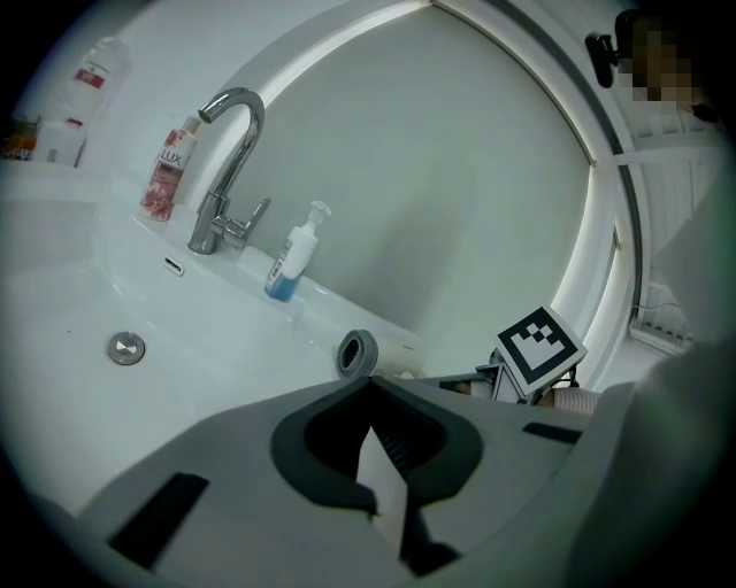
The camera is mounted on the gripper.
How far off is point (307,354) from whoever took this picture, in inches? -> About 10.7 in
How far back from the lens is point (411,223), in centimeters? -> About 47.8 cm
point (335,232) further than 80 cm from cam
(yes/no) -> No
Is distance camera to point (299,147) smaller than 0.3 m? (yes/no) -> No
